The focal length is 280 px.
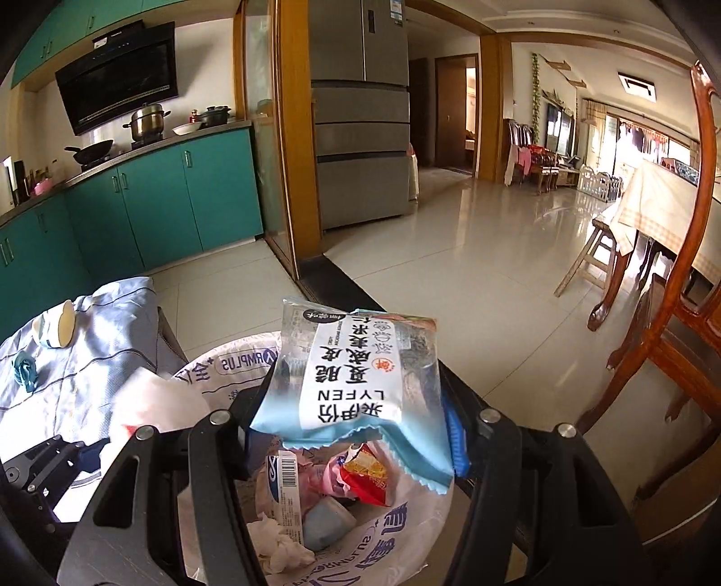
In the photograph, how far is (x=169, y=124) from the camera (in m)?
1.380

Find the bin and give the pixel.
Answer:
(406, 532)

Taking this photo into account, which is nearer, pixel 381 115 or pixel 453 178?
pixel 381 115

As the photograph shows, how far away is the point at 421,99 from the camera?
147.25 inches

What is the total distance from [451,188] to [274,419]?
336.9 cm

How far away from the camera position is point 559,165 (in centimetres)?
333.3

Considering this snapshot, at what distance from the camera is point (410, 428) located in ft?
0.237

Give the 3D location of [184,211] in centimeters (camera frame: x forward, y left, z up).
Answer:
(138.7, 104.3, 48.8)

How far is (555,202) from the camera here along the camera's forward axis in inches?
111.90

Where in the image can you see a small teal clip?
(25, 368)

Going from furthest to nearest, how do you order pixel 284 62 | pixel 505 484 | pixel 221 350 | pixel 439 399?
pixel 284 62
pixel 221 350
pixel 439 399
pixel 505 484

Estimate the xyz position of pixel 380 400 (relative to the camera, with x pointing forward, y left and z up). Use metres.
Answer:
(0.078, -0.007, -0.032)

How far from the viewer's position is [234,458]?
0.202ft

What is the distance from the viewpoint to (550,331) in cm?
97.3

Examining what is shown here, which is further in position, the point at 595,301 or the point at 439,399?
the point at 595,301

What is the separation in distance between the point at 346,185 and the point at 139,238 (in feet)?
4.459

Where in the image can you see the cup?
[57,329]

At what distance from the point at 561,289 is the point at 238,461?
1547 mm

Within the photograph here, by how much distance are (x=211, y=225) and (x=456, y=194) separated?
2.378m

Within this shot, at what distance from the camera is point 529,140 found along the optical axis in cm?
327.9

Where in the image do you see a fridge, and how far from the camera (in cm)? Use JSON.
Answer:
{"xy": [361, 113], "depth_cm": 147.2}
